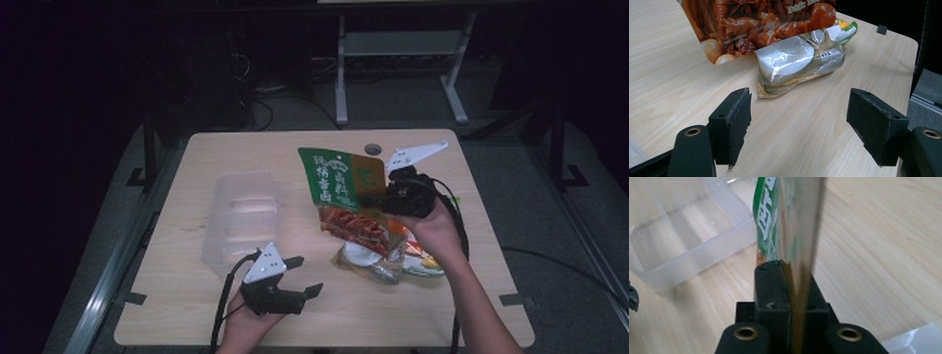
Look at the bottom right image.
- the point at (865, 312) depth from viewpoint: 310 mm
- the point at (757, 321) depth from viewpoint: 78 mm
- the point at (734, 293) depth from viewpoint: 326 mm
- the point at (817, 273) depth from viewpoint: 339 mm
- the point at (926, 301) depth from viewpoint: 316 mm
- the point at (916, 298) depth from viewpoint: 318 mm
